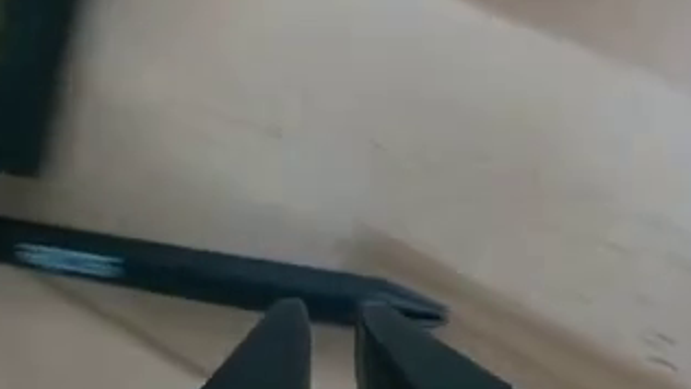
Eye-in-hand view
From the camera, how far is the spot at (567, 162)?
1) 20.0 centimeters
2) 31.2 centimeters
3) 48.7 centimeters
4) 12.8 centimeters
4)
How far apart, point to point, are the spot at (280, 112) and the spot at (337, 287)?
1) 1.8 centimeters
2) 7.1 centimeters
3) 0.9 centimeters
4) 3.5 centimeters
4)
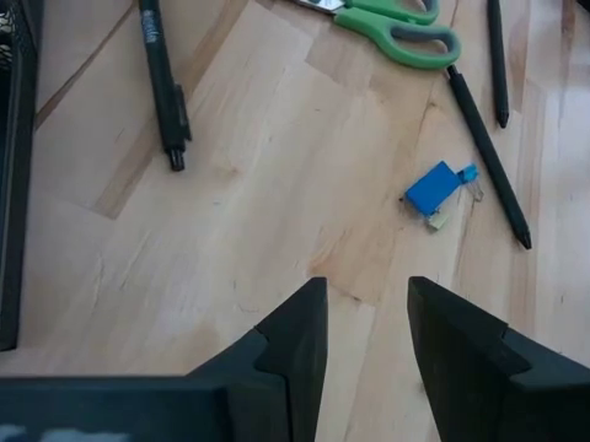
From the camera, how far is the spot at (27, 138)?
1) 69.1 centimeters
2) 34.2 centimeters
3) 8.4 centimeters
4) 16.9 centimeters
4)
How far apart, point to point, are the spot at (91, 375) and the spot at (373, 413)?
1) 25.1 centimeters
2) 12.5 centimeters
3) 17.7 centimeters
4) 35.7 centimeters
2)
